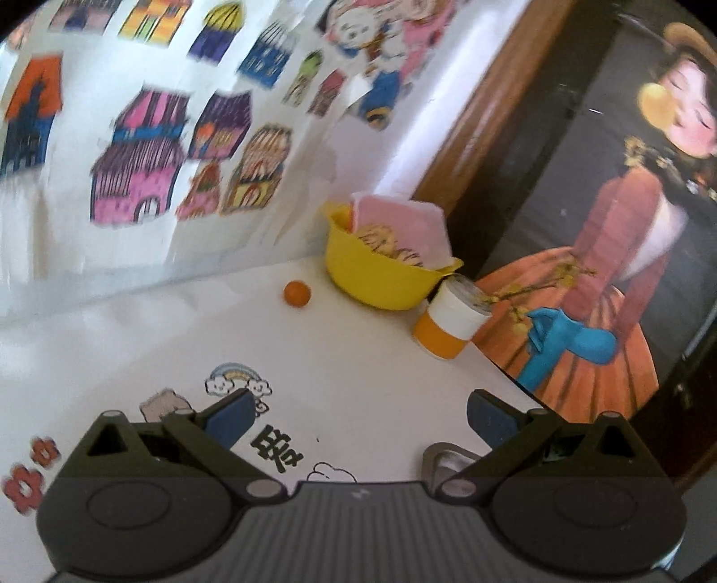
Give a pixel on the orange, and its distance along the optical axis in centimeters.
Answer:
(297, 294), 38.6 centimeters

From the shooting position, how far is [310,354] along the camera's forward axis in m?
0.336

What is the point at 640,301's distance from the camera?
0.580 metres

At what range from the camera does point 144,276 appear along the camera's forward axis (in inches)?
10.61

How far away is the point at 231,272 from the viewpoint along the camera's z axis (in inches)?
15.04

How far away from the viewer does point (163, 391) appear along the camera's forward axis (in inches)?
8.20

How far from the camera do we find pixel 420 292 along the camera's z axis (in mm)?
455

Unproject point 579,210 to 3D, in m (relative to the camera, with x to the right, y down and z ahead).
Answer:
(0.492, -0.230, 0.607)

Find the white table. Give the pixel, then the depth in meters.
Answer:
[359,359], 0.370 meters

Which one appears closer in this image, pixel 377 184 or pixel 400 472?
pixel 400 472

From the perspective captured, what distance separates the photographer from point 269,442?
0.226 metres

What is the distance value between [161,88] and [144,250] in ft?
0.451

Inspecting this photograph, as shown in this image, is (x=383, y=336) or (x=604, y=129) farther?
(x=604, y=129)

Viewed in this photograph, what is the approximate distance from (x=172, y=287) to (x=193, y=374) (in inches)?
4.53

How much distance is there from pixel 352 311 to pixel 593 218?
594 mm

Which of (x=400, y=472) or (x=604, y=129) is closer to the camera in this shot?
(x=400, y=472)

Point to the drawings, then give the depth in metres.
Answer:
(135,157), 0.181 metres

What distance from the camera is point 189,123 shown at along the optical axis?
197mm

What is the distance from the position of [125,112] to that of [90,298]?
16.3 centimetres

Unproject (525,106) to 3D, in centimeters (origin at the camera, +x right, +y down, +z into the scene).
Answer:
(38.3, -47.9, 59.6)
